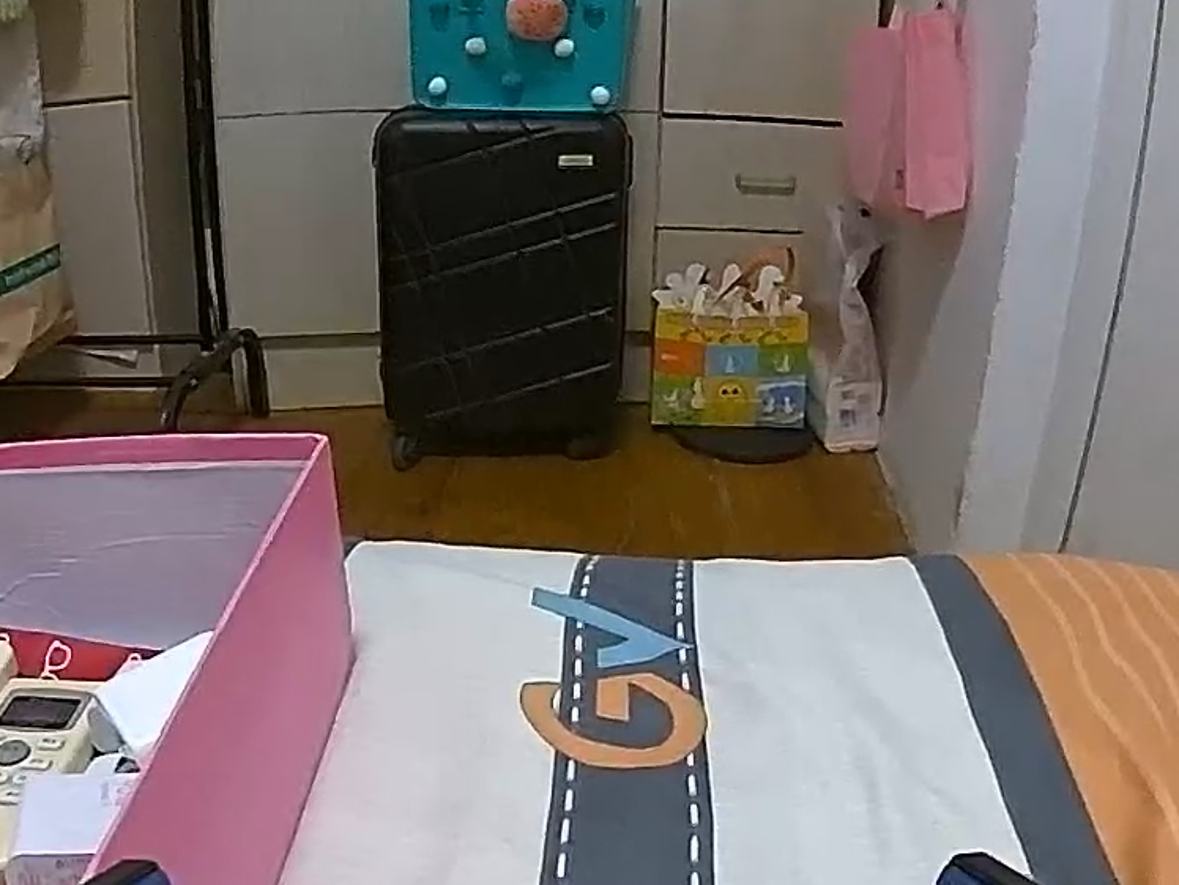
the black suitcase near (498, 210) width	0.35 m.
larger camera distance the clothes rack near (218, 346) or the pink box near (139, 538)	The clothes rack.
